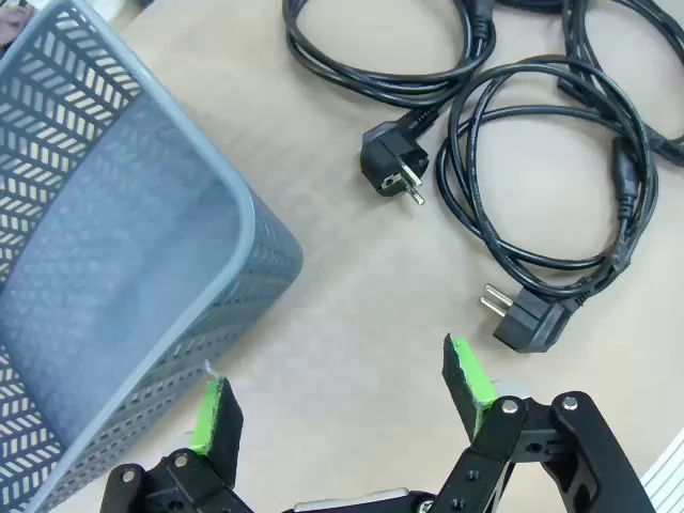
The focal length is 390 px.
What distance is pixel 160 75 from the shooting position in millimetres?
265

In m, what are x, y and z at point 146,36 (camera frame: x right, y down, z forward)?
(-0.173, -0.199, 0.271)

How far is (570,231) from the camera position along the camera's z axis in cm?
22.6

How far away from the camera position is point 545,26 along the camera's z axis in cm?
23.5

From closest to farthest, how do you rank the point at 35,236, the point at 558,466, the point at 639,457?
the point at 558,466 → the point at 639,457 → the point at 35,236

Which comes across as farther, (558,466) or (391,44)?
(391,44)

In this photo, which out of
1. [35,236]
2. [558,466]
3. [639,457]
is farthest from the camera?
[35,236]

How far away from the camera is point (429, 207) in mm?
237

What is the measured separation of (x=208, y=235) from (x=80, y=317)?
0.13 metres

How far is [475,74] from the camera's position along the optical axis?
0.24m

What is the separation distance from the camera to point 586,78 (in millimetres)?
215

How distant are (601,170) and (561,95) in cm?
6.1

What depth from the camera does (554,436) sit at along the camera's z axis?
88 millimetres

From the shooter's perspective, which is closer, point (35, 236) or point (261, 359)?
point (261, 359)

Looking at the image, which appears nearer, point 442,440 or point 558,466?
point 558,466

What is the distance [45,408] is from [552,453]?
36.8cm

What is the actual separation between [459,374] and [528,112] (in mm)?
196

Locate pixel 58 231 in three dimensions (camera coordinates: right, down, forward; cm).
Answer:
(-23.8, -2.6, 26.2)

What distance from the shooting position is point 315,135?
0.25 meters

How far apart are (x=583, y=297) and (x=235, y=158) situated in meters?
0.24

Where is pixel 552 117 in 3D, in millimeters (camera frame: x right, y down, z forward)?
(146, -102, 231)

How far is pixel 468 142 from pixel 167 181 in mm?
205

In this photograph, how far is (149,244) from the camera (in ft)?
0.82
